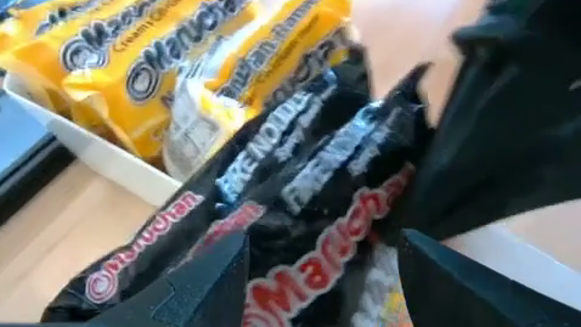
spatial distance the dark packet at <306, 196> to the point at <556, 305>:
71 mm
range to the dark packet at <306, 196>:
123 mm
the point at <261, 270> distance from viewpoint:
114 mm
